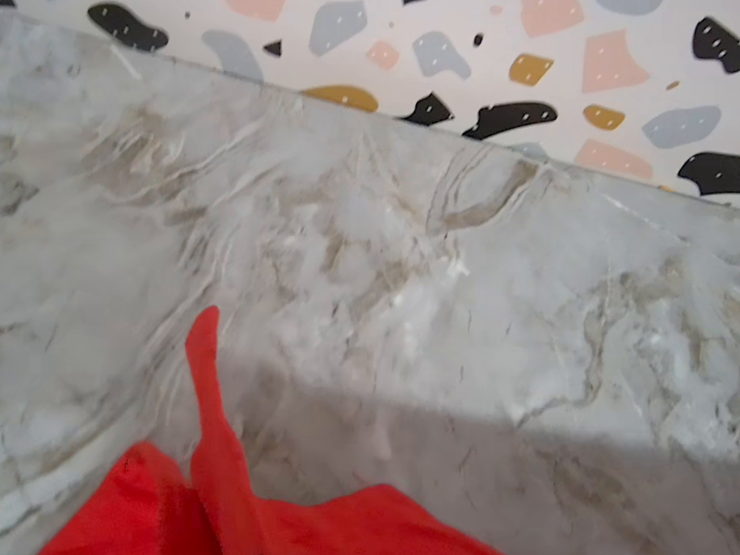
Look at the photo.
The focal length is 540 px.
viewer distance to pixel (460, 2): 30.9 centimetres
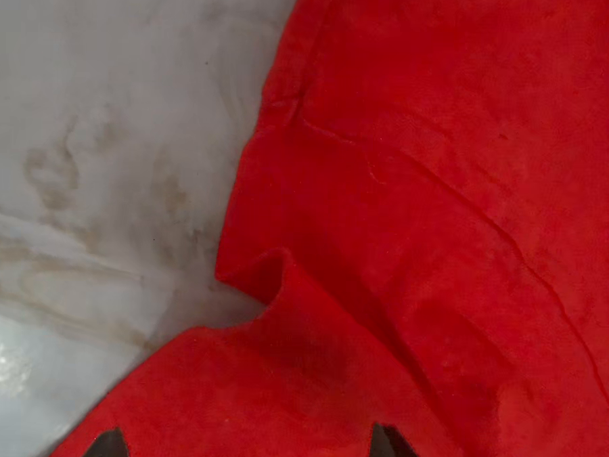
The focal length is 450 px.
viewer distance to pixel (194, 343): 13.1 centimetres
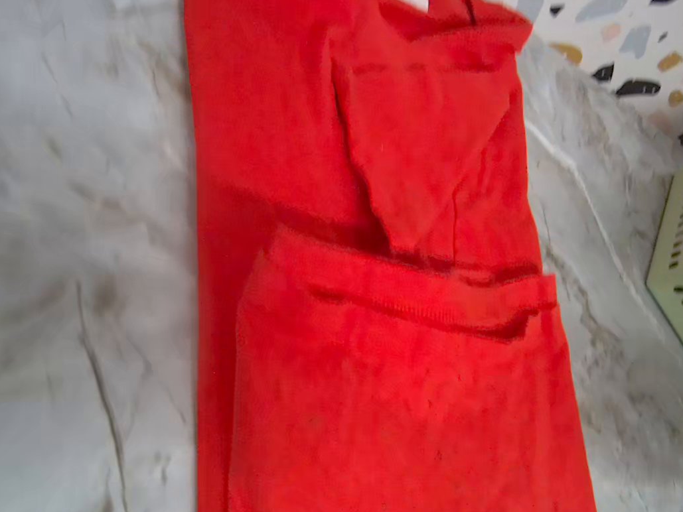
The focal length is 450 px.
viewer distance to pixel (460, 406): 24.2 centimetres
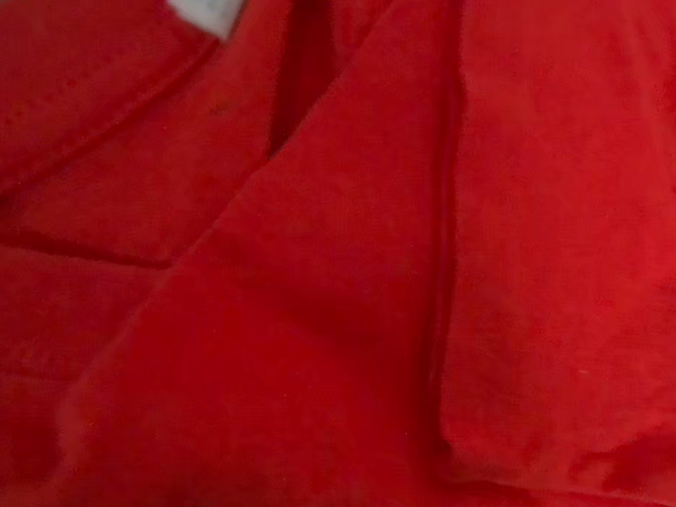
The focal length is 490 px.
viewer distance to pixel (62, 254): 10.5 centimetres
